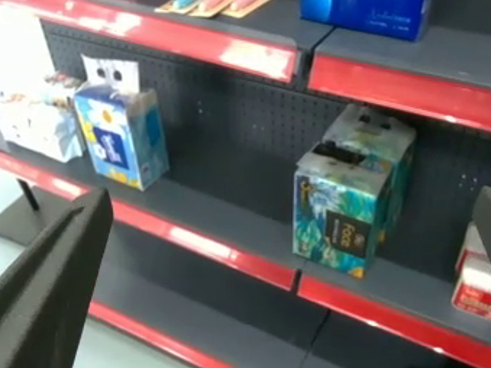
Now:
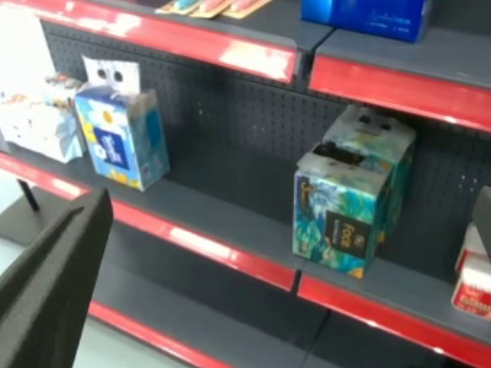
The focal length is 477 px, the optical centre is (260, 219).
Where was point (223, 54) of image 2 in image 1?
[223, 53]
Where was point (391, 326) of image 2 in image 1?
[391, 326]
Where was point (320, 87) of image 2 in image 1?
[320, 86]
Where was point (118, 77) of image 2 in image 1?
[117, 76]
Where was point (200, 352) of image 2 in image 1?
[200, 352]
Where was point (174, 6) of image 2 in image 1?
[173, 5]
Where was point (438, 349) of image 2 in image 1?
[438, 349]
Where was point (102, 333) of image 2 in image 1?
[102, 333]
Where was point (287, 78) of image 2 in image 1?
[287, 78]
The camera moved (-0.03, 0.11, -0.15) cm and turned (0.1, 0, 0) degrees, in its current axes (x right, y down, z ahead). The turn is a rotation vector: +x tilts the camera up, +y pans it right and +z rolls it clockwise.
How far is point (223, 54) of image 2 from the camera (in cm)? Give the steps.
Same point in image 1: (223, 53)
Lens distortion: small
Corrected for the turn = (223, 53) rotated by (-0.1, 0, 0) degrees = (223, 54)
Parallax in x = 223 - 223 = 0 px, too small to triangulate
Depth by eye ≈ 59.5 cm
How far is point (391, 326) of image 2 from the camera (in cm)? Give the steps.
Same point in image 1: (391, 326)
Lens distortion: small
Corrected for the turn = (391, 326) rotated by (-0.1, 0, 0) degrees = (391, 327)
Parallax in y = 327 - 326 = 1 px, too small to triangulate
Depth by eye ≈ 75.4 cm
